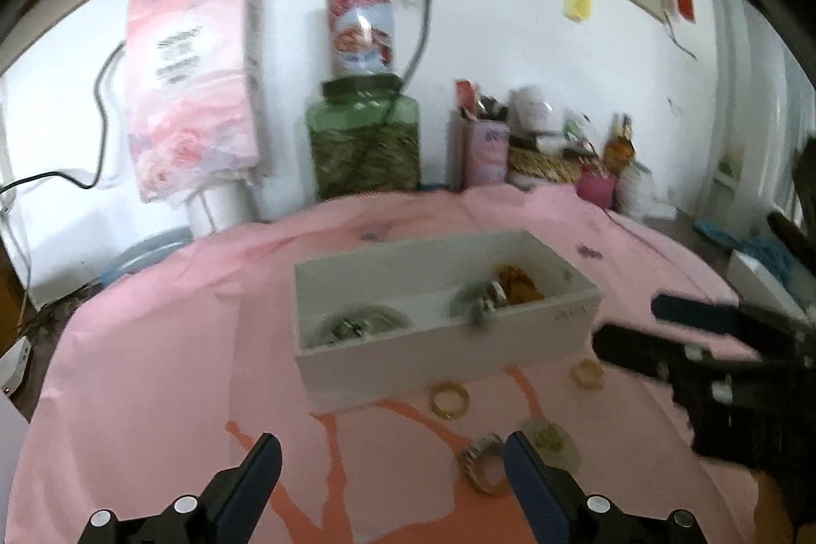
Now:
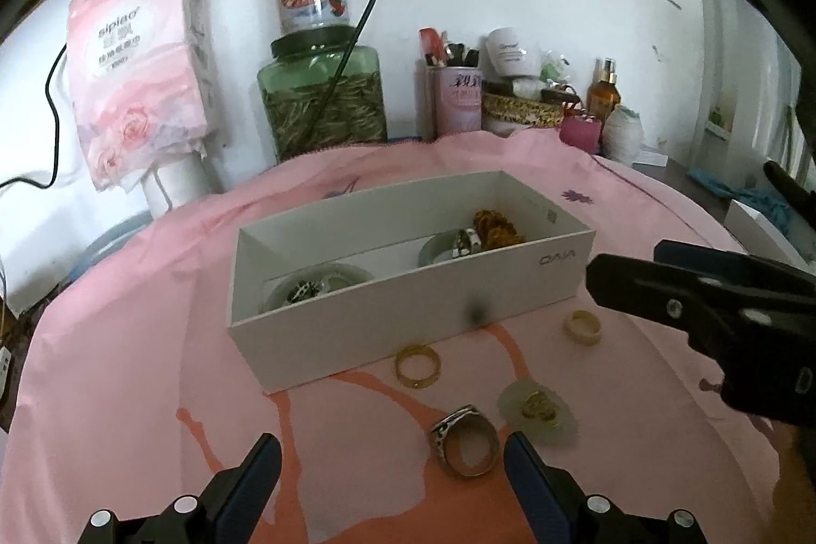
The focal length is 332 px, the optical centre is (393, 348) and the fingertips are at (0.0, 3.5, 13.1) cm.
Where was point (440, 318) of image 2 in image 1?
[469, 361]
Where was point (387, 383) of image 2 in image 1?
[424, 413]
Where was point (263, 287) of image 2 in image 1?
[310, 319]
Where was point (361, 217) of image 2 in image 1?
[402, 265]
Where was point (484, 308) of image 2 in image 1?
[506, 354]
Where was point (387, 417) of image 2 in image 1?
[423, 441]
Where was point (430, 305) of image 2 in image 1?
[464, 350]
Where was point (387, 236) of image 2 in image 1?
[423, 283]
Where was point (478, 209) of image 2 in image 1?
[504, 265]
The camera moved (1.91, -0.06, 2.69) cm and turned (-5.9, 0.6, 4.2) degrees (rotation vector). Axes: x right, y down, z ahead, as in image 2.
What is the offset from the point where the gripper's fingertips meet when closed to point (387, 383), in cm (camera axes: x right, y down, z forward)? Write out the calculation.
In image 1: (424, 413)
Lens distortion: small
Corrected for the turn = (424, 413) rotated by (5.9, -0.6, -4.2) degrees = (423, 376)
Disparity in x = 423 − 387 = 36 px
Pixels from centre = 423 − 393 = 30 px
Depth = (focal length × move right − pixels from centre × move ahead) ÷ disparity = (332 × 1.91 − 30 × 2.69) ÷ 36 = (634.12 − 80.7) ÷ 36 = 553.42 ÷ 36 = 15.4 cm
Right of the camera = (x − centre x) × depth ÷ focal length = (387 − 393) × 15.4 ÷ 332 = -0.3 cm
Down from the camera = (y − centre y) × depth ÷ focal length = (383 − 348) × 15.4 ÷ 332 = 1.6 cm
From the fingertips = (right, down, depth) − fingertips = (-0.3, 1.6, 15.4) − (0.0, 3.5, 13.1) = (-0.3, -1.9, 2.3) cm
Between the fingers? no
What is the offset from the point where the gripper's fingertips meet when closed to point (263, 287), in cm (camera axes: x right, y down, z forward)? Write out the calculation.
In image 1: (310, 319)
Lens distortion: too large to triangulate
Depth ≈ 20.0 cm
Right of the camera ≈ -8.4 cm
Down from the camera ≈ -3.9 cm
From the fingertips = (right, down, depth) − fingertips = (-8.4, -3.9, 20.0) − (0.0, 3.5, 13.1) = (-8.4, -7.4, 6.9) cm
Between the fingers? no
